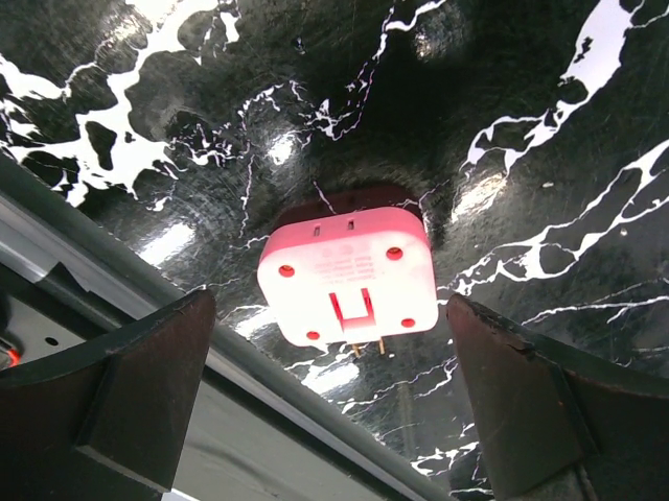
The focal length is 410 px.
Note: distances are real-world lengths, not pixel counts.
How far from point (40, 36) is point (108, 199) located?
0.056 metres

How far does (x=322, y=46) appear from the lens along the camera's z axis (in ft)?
0.389

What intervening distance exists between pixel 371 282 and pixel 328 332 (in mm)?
33

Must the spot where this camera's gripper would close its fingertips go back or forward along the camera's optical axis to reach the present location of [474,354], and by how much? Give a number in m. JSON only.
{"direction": "back", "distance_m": 0.026}

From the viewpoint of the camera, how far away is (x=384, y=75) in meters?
0.123

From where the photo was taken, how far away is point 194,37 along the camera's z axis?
0.387 ft

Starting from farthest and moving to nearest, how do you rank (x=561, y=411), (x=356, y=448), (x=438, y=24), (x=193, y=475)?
(x=193, y=475) > (x=356, y=448) > (x=438, y=24) > (x=561, y=411)

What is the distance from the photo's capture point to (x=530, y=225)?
0.153m

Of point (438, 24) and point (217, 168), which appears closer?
point (438, 24)

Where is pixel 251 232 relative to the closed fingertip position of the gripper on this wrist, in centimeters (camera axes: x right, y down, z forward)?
(-3.1, -2.8, 1.1)

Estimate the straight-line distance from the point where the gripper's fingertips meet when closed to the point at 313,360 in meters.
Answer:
0.068

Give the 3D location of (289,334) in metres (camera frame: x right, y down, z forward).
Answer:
(-0.020, 0.034, 0.170)

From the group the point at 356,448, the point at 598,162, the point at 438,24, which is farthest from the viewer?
the point at 356,448

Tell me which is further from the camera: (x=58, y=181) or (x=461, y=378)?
(x=461, y=378)

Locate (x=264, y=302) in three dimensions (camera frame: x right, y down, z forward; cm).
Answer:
(-3.2, 2.1, 18.3)

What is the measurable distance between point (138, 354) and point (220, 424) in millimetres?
173

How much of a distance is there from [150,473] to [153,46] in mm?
119

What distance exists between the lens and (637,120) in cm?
12.7

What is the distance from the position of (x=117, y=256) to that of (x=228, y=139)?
0.079m

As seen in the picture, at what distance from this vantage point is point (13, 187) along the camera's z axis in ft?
0.508

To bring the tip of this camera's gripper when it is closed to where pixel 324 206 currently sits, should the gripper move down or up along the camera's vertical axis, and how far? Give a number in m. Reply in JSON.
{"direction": "up", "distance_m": 0.037}

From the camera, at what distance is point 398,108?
0.421ft

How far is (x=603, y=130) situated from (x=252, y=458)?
26.6 centimetres

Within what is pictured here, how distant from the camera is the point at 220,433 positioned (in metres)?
0.252

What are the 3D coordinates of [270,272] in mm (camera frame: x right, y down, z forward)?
(-24, 7, 149)

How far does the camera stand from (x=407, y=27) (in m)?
0.114

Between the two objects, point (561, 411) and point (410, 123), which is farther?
point (410, 123)
